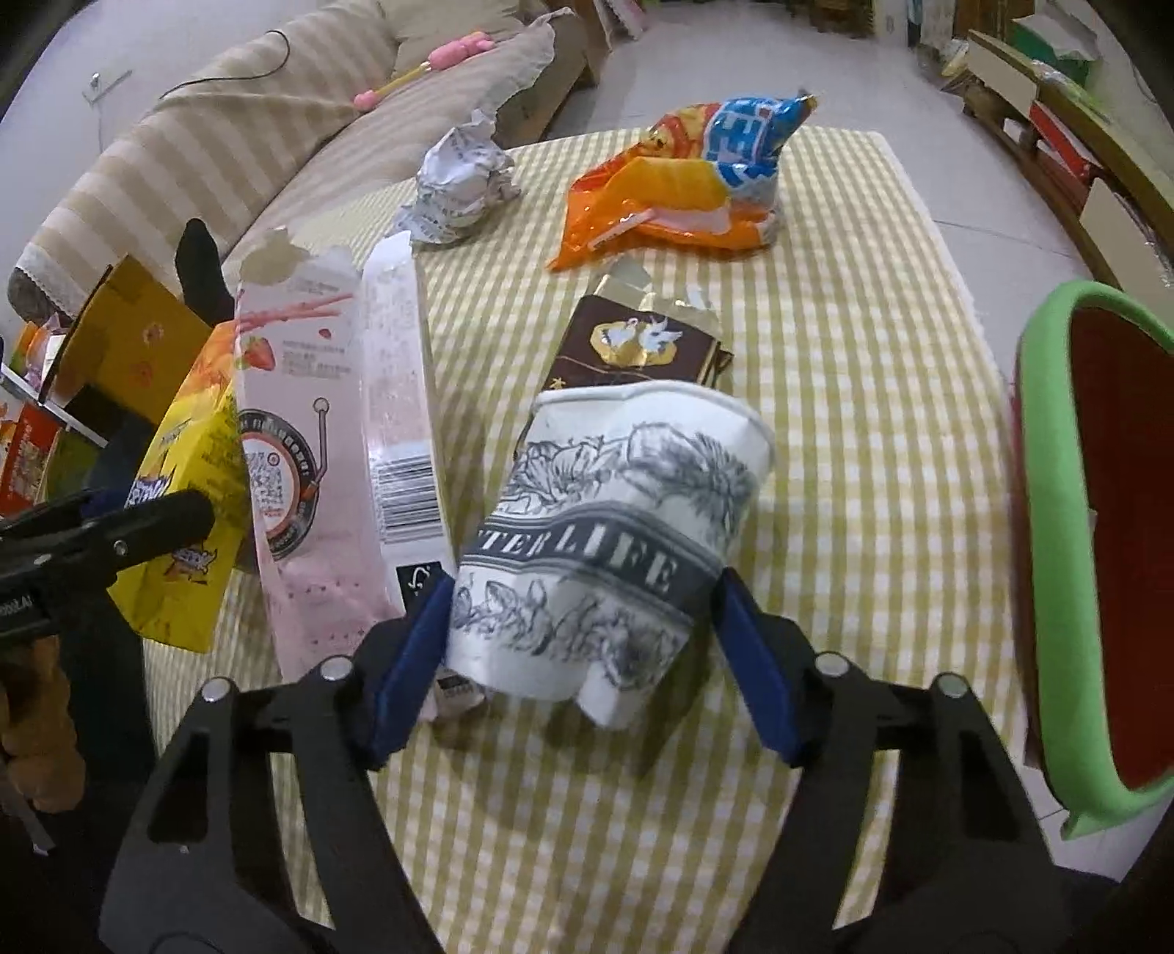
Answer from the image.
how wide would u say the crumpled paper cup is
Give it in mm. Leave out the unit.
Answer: 57
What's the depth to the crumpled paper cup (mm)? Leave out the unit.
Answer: 94
